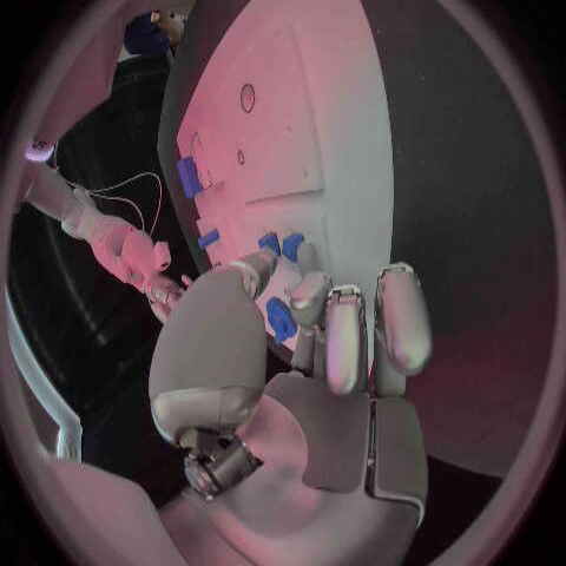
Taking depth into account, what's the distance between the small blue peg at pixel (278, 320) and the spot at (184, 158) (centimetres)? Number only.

28.0

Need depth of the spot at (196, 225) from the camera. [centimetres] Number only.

39.8

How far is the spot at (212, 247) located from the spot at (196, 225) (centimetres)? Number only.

14.3

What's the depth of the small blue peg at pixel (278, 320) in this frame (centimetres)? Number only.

23.8

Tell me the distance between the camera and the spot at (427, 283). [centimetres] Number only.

8.8

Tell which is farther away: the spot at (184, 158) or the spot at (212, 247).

spot at (212, 247)

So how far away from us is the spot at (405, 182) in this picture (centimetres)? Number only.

7.3

